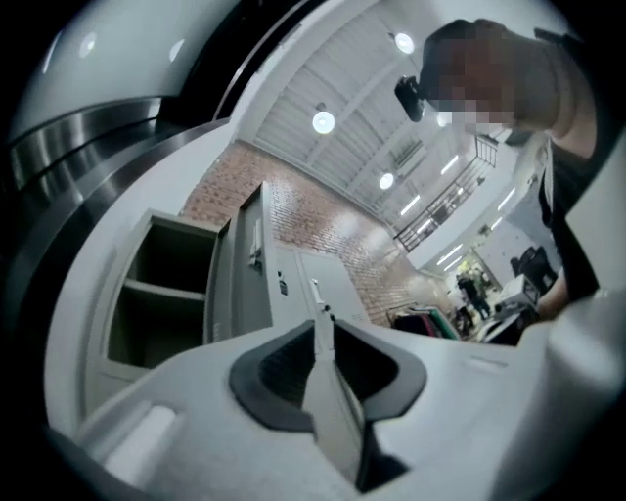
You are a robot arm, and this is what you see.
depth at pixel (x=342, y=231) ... 2.3 m
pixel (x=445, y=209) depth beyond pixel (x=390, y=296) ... 1.8 m
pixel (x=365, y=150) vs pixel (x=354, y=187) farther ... pixel (x=354, y=187)
